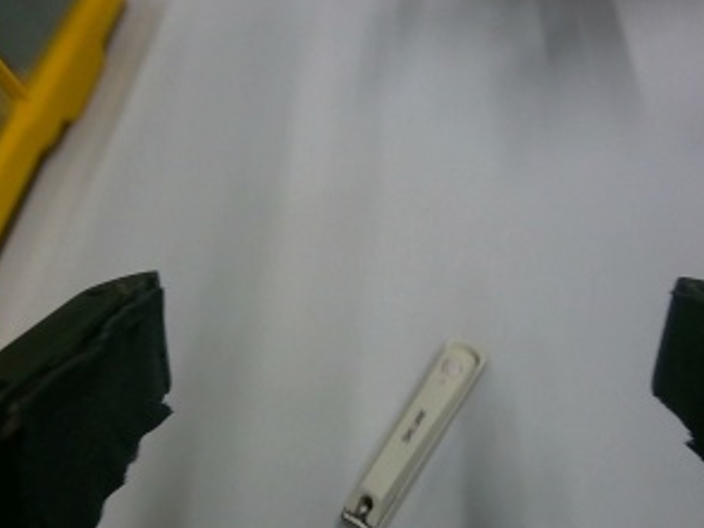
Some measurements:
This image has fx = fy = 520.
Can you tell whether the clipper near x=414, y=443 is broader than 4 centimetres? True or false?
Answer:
false
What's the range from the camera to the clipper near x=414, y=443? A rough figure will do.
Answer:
approx. 0.16 metres
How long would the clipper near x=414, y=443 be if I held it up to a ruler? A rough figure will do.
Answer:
approx. 0.07 metres
